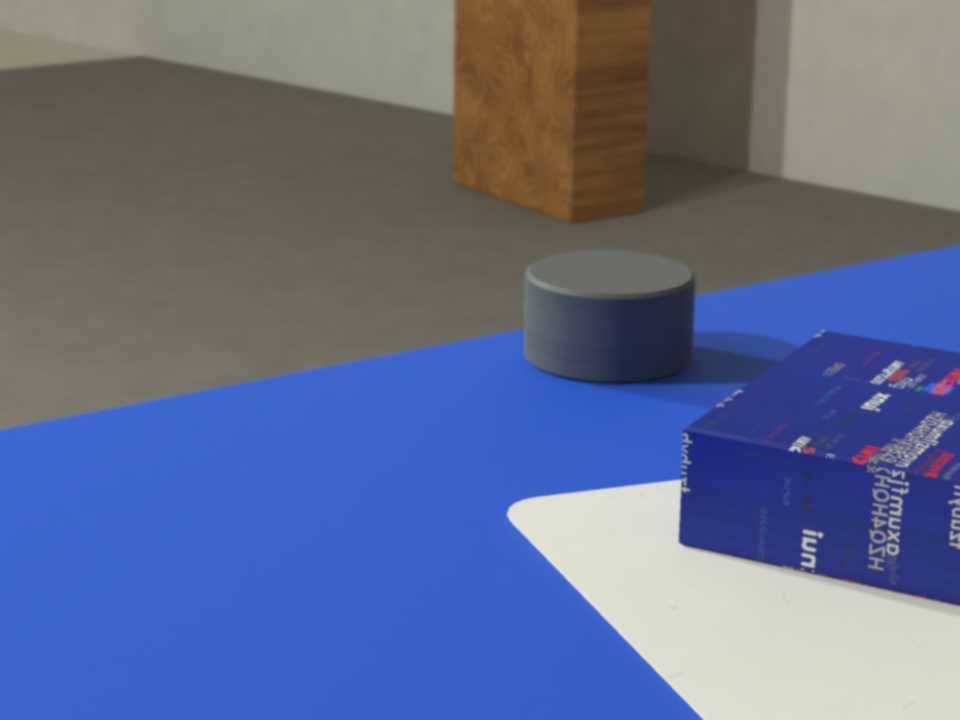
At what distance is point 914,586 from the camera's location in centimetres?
43.8

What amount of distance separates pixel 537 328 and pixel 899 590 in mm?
162

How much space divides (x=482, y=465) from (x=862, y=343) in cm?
9.5

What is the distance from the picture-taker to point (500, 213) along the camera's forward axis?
373.3 cm

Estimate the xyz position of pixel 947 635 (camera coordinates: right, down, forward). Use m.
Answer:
(0.092, 0.054, 0.422)

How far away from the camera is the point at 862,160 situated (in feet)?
12.800

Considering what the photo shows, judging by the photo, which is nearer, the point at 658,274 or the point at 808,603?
the point at 808,603

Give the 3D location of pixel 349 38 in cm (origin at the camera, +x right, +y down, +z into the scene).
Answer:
(-28.5, -70.1, 469.9)

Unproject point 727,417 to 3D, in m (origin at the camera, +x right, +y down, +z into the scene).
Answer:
(0.053, 0.012, 0.461)

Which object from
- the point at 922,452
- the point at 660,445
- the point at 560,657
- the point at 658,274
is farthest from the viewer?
the point at 658,274

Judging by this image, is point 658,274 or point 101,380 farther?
point 101,380

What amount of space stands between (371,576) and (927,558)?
11.4 centimetres

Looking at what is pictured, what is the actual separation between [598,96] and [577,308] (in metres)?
3.095

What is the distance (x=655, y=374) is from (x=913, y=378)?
0.098 meters

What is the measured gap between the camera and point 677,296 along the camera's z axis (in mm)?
568

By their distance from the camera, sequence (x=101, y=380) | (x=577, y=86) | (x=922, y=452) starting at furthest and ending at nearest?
(x=577, y=86) → (x=101, y=380) → (x=922, y=452)

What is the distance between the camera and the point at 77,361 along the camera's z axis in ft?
9.568

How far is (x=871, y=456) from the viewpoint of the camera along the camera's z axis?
17.28 inches

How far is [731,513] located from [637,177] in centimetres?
329.1

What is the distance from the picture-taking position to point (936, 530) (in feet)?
1.420

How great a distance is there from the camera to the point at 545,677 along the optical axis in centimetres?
40.4

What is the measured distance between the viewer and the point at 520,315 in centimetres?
314.9
